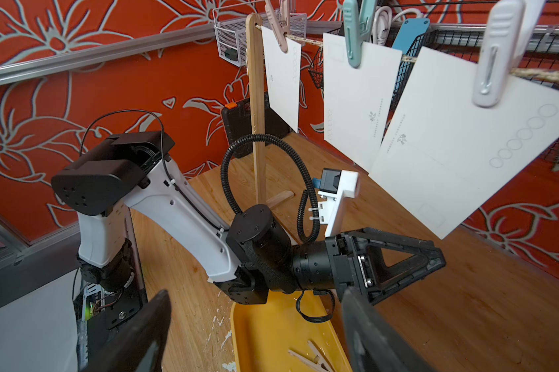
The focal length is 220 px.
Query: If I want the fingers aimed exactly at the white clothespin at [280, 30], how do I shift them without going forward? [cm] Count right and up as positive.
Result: [2.8, 11.7]
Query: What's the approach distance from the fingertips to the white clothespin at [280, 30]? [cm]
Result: 29.0
